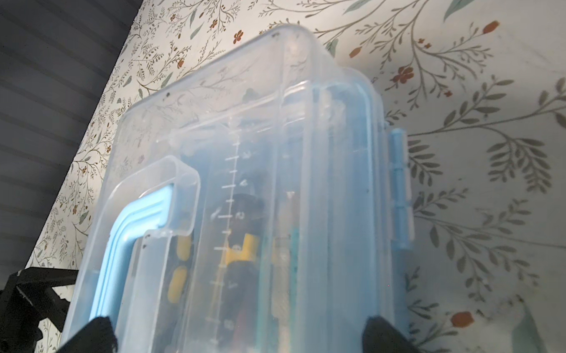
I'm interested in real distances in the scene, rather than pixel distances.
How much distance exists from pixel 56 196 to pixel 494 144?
2.471ft

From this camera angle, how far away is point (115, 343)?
0.090m

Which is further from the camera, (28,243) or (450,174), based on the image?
(28,243)

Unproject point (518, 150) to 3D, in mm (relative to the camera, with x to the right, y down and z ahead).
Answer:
(122, -13, 172)

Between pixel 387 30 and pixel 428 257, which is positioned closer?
pixel 428 257

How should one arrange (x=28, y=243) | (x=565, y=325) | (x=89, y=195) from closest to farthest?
(x=565, y=325) → (x=89, y=195) → (x=28, y=243)

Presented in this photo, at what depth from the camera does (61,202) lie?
20.25 inches

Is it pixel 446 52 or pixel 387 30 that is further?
pixel 387 30

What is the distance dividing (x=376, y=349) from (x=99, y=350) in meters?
0.084

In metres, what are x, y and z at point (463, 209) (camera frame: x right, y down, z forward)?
(0.098, 0.017, 0.175)

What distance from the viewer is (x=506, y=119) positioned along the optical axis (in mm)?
179

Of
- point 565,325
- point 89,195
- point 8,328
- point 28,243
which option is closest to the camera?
point 565,325

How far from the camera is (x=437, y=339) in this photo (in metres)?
0.163

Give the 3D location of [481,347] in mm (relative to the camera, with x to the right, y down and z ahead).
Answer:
(94, 77, 154)

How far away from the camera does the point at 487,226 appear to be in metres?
0.168

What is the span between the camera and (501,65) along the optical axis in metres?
0.188

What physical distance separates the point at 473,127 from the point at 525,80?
1.28 inches

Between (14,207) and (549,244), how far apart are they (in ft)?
2.592

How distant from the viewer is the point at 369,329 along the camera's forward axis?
0.100 m

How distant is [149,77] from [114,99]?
12.5cm

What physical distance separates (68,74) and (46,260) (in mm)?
369

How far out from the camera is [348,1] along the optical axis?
266mm

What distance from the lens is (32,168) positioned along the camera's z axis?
529 millimetres
